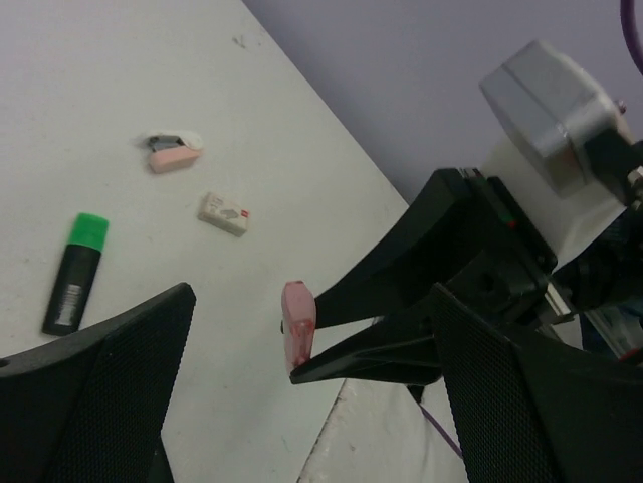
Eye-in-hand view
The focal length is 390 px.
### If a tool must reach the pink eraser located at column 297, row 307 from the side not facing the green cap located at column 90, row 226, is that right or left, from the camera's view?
right

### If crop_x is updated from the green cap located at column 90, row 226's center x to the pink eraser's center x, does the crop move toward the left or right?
right

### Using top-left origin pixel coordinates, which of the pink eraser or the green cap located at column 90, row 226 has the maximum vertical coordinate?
the pink eraser

